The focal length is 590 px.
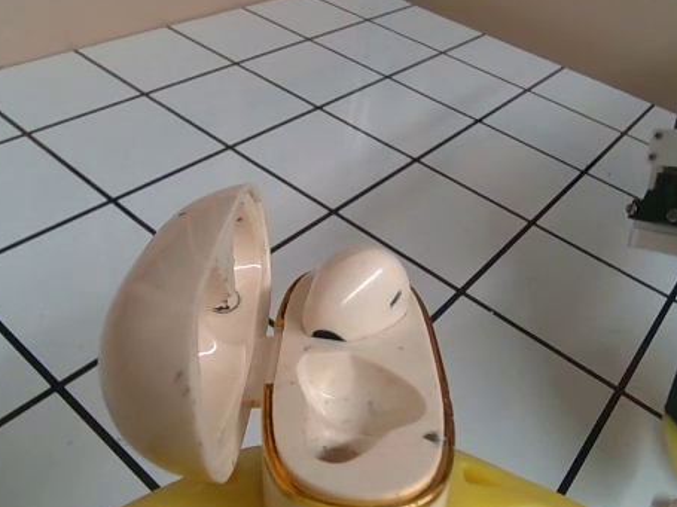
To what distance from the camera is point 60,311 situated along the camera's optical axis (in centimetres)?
29.9

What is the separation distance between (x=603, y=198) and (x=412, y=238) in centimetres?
17.5

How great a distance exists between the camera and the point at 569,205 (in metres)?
0.44

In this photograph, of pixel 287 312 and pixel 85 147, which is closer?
pixel 287 312

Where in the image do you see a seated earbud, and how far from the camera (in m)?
(348,290), 0.081 m

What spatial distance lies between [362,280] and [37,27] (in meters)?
0.51

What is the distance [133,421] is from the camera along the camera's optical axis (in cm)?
6.7

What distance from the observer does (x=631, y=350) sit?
336mm

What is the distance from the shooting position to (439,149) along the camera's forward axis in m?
0.47

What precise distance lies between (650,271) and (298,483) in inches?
15.57

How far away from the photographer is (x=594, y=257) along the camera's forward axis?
1.305 feet

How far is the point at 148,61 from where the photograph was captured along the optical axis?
516 mm

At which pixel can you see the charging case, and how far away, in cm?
(348, 424), 7.3 cm

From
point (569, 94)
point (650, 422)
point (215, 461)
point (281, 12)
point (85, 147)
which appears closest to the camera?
point (215, 461)

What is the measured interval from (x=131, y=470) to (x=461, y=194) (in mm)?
291

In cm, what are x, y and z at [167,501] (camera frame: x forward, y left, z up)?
(7.1, 2.1, -3.1)

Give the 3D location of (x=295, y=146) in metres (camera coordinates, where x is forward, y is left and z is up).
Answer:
(0.448, 0.033, 0.081)

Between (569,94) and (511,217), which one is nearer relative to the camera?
(511,217)

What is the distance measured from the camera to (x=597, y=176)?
1.572ft
